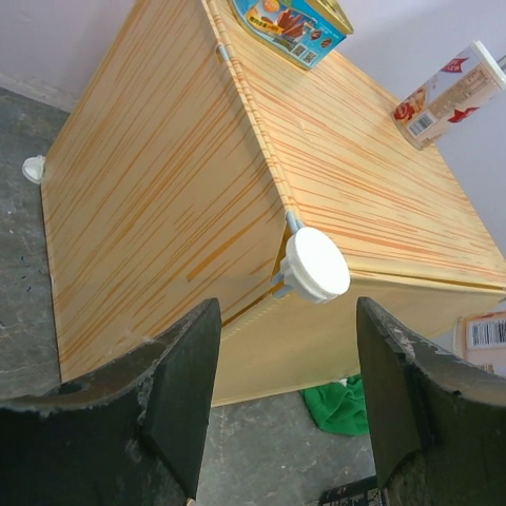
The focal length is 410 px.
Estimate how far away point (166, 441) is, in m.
0.082
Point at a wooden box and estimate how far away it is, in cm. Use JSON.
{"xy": [196, 137], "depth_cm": 26.5}
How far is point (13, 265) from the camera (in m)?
0.402
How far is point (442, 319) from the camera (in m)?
0.462
